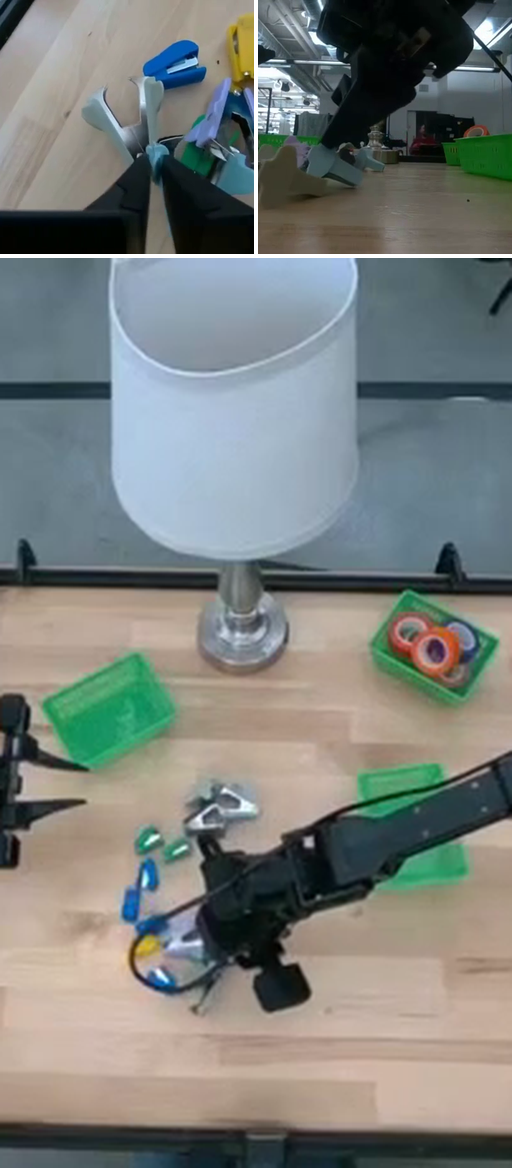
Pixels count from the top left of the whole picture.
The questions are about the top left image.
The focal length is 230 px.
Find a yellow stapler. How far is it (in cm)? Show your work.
Pixel: (248, 42)
Edges: (244, 14), (250, 79)
Size in pixels = √((250 - 244)² + (79 - 14)²) = 65 px
Physical size ≈ 3.8 cm
Depth = focal length × physical size / size in pixels = 230 × 3.8 / 65 = 13.4 cm
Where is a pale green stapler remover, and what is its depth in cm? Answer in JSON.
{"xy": [111, 126], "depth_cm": 12.9}
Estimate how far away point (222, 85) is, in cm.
12.8
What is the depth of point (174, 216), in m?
0.084
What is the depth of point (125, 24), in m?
0.181
